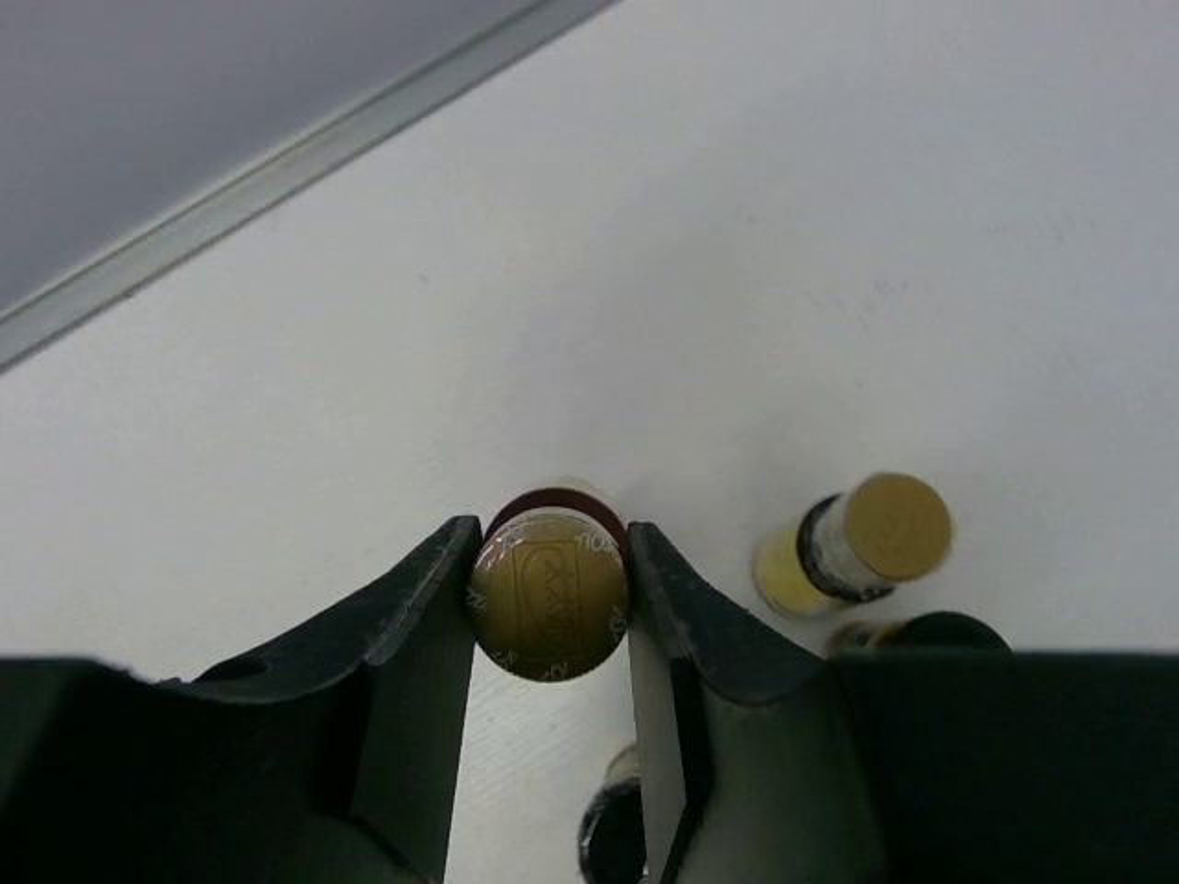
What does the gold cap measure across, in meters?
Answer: 0.026 m
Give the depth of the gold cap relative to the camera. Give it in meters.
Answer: 0.116 m
